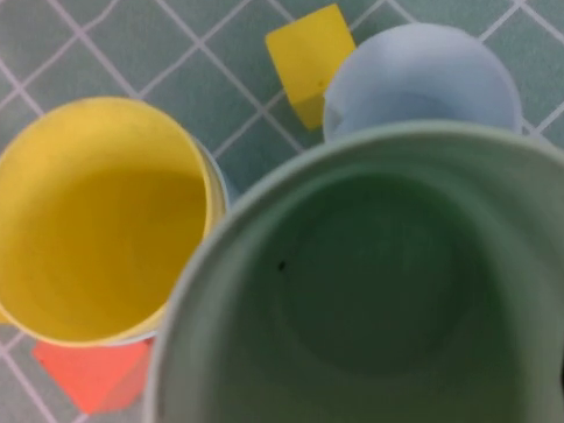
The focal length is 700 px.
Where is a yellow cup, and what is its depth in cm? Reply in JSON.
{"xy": [103, 196], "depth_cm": 27.4}
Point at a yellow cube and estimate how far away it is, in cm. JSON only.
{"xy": [308, 49], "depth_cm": 30.4}
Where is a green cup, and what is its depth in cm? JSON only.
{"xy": [393, 280], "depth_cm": 18.2}
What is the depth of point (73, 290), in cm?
25.3
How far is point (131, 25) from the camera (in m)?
0.369
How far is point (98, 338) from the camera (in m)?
0.231
